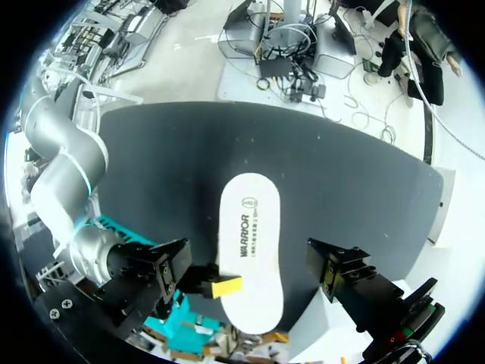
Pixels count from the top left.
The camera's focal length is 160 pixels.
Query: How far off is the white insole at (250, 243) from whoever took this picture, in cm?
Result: 17 centimeters
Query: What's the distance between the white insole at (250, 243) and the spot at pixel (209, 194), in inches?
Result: 7 inches
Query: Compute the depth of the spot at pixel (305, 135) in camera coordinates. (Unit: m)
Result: 0.27 meters
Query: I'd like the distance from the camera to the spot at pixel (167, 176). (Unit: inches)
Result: 13 inches
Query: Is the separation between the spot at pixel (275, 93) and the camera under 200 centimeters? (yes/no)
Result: yes
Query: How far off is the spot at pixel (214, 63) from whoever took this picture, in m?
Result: 0.91 meters
